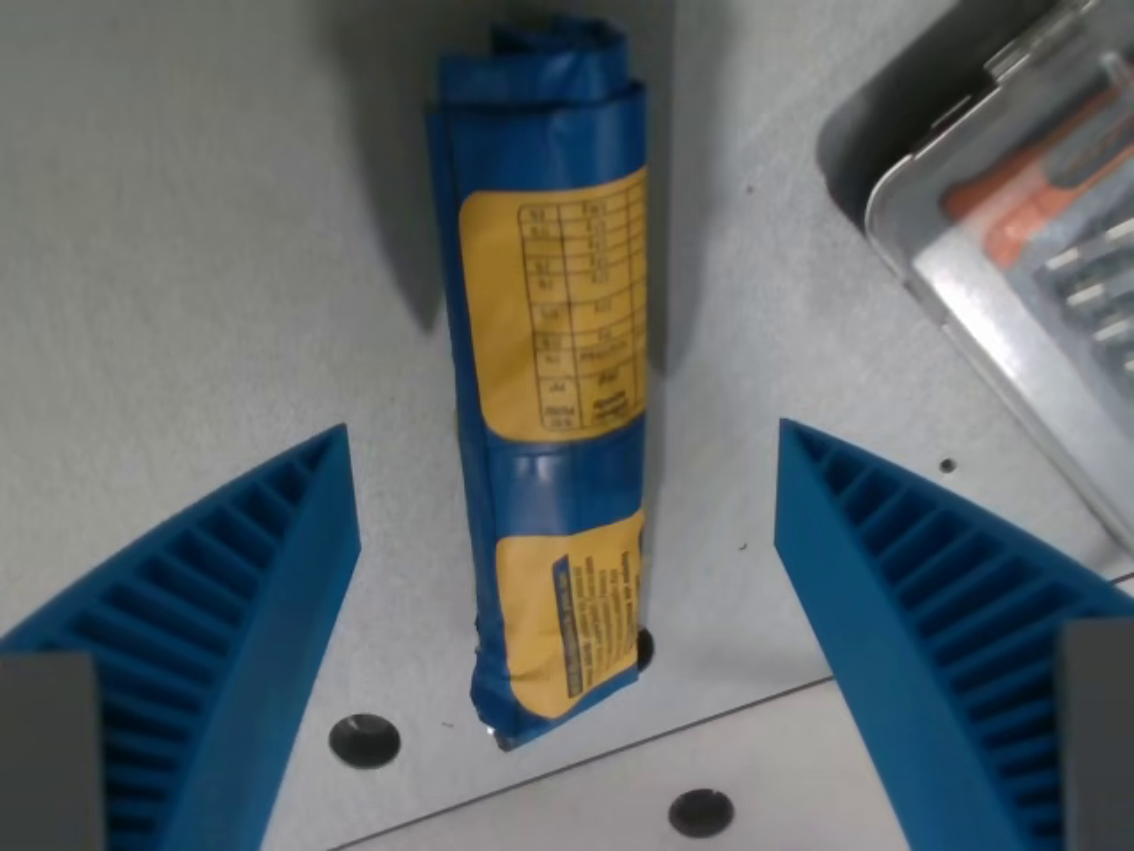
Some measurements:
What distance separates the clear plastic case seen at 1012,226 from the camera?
7.9 in

